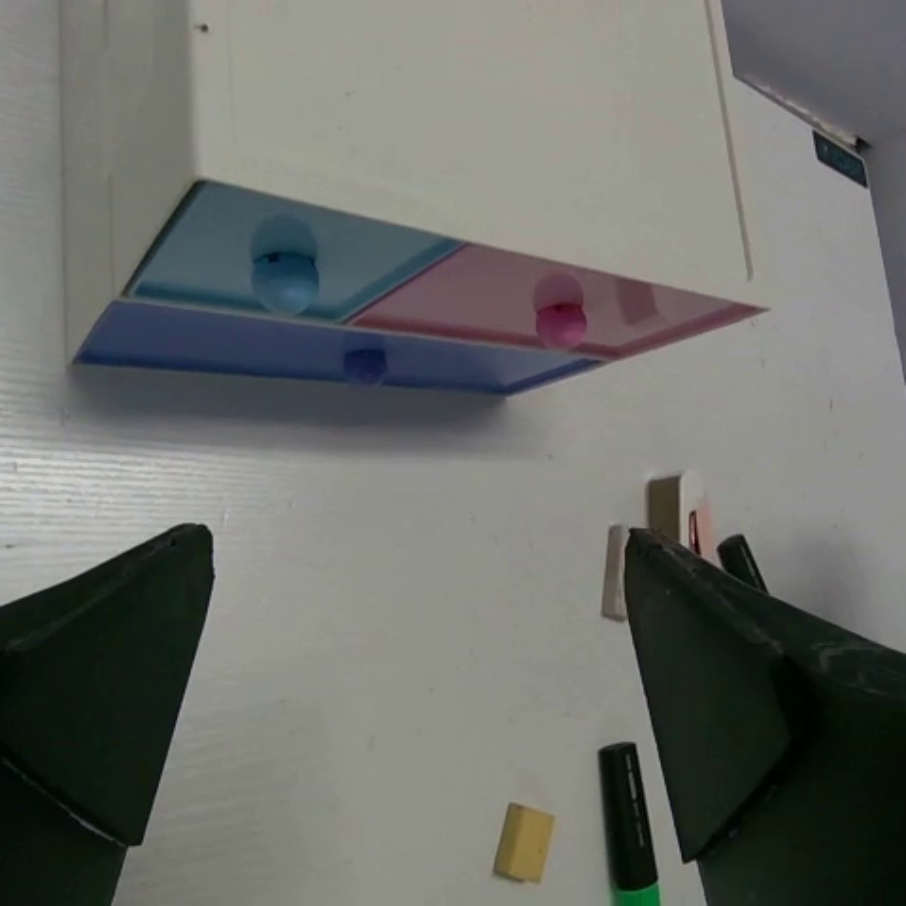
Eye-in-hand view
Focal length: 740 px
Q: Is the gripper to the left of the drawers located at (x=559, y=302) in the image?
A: yes
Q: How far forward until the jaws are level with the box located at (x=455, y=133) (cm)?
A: 12.4 centimetres
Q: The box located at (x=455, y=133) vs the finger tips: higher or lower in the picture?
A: higher
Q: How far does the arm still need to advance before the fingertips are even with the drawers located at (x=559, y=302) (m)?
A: 0.133 metres
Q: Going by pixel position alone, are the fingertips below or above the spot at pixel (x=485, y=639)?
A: above
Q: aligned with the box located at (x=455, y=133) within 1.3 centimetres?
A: no
